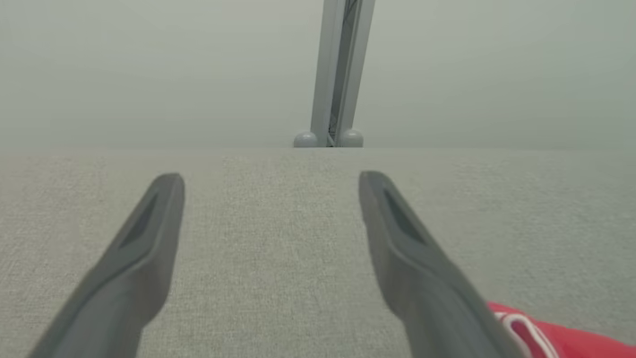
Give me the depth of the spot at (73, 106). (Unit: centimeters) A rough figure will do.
65
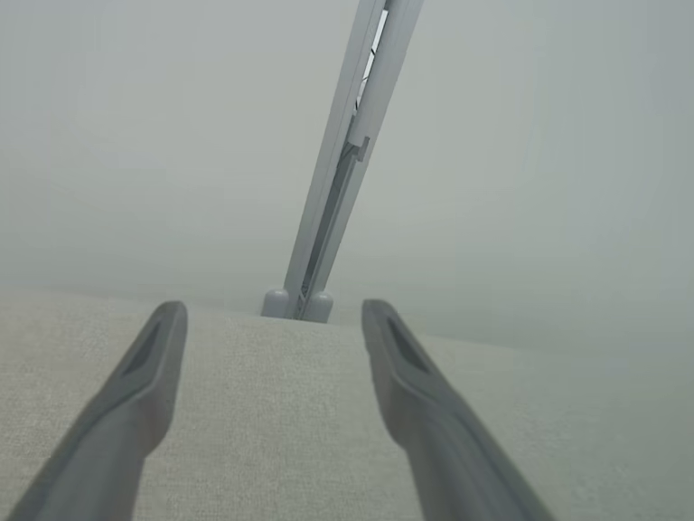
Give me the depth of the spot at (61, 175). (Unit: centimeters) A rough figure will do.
57
